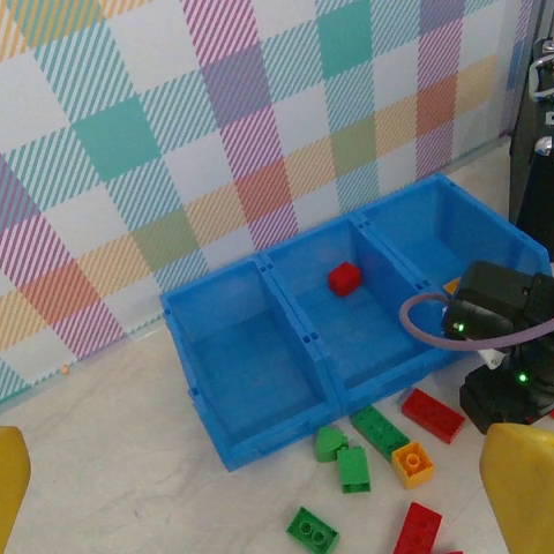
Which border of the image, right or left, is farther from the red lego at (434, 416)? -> left
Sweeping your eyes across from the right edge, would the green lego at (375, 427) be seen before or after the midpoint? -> before
